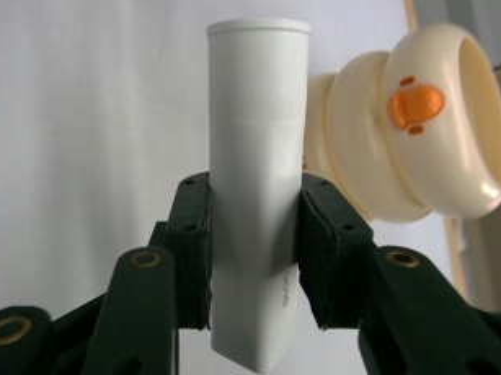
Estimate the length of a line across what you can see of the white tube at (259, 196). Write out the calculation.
Real span ~ 2.2 cm
Edge pixels: (212, 196), (297, 196)
Apparent span = 297 - 212 = 85 px
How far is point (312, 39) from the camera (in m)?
0.270
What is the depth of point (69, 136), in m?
0.141
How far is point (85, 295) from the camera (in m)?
0.135
